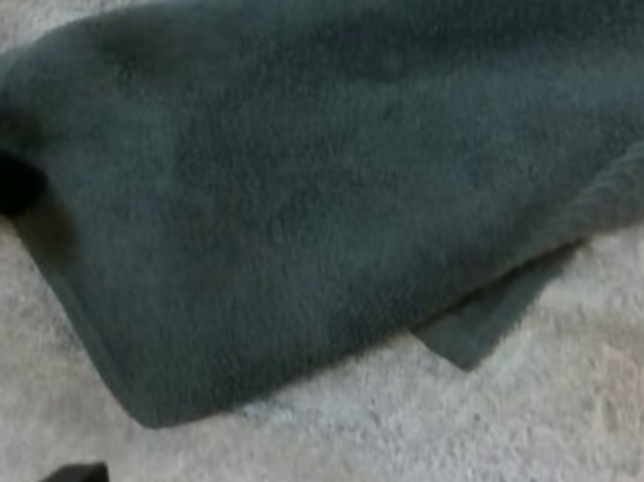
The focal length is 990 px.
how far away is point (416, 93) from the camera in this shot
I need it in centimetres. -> Estimated at 34.5 centimetres.
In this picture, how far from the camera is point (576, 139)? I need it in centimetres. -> 31.9 centimetres from the camera.
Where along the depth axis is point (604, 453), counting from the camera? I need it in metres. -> 0.302 metres, roughly.
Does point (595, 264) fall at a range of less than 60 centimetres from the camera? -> Yes
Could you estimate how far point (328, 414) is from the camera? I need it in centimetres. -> About 34.0 centimetres from the camera.
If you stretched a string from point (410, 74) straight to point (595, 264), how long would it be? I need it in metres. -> Around 0.093 metres, point to point.
